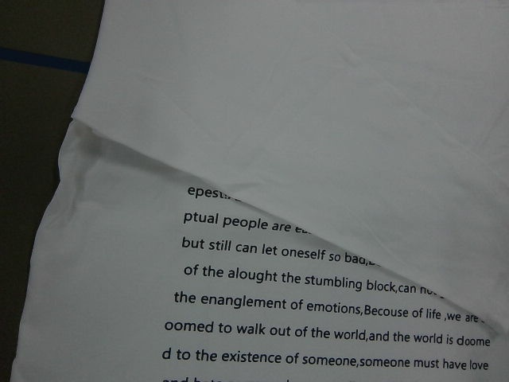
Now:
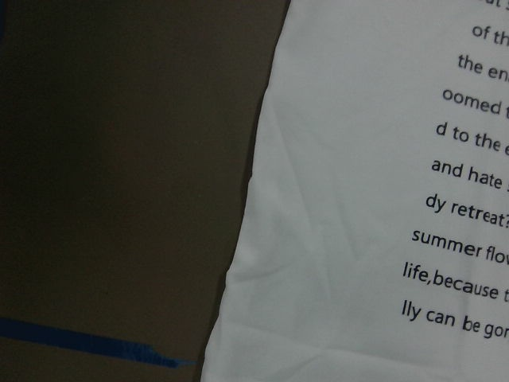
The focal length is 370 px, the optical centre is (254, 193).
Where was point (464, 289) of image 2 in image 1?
out of view
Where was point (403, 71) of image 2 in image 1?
[127, 319]
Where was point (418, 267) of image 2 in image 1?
out of view
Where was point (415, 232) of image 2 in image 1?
out of view
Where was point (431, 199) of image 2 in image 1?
out of view
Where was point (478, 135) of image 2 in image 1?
[195, 354]
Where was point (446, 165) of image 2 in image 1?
out of view
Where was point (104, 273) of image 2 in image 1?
out of view
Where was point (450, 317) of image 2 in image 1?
out of view
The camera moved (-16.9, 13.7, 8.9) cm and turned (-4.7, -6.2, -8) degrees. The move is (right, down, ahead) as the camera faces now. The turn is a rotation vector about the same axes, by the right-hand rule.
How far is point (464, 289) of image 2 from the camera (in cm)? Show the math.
In image 1: out of view, so can't triangulate
Depth by eye: about 22.6 cm
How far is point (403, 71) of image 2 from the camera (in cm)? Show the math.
In image 1: (127, 319)
Lens distortion: small
Corrected for the turn = (127, 319) rotated by (4.7, 6.2, 8) degrees = (159, 268)
Parallax in x = 159 - 403 = -244 px
Pixels from centre = 159 - 254 = -95 px
Depth = (focal length * move right - pixels from centre * move ahead) / parallax = (370 * (-16.9) - (-95) * 8.9) / (-244) = (-6253 - (-845.5)) / (-244) = -5407.5 / (-244) = 22.2 cm
